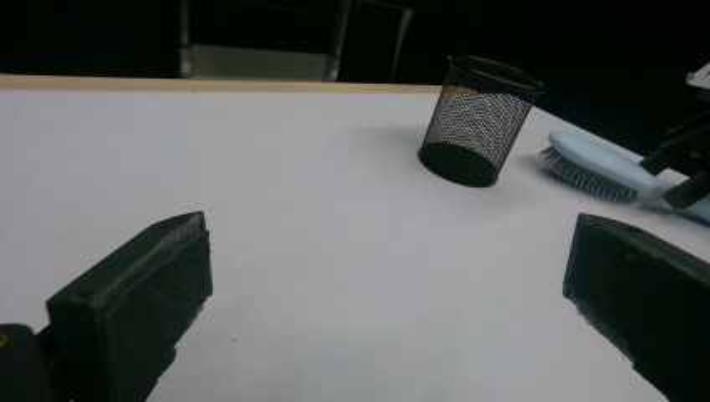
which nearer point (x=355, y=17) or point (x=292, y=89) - Point (x=292, y=89).
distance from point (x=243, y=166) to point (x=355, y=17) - 1.823m.
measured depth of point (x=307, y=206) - 0.260m.
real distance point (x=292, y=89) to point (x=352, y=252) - 0.337m.
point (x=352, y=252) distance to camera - 0.232m.
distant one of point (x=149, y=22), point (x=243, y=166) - Point (x=149, y=22).
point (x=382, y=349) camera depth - 0.177m.
